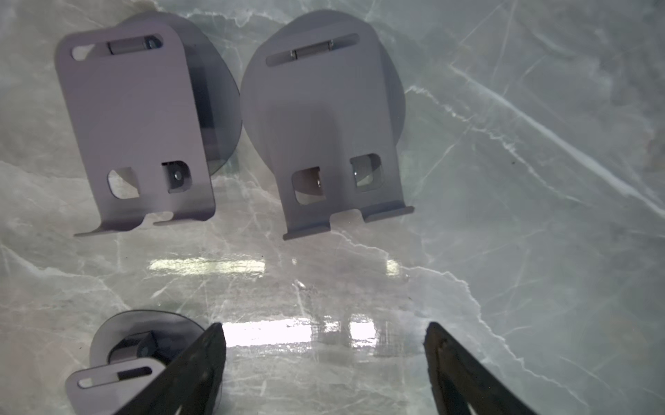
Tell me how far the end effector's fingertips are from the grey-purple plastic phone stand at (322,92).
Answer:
It measures 10.0 centimeters.
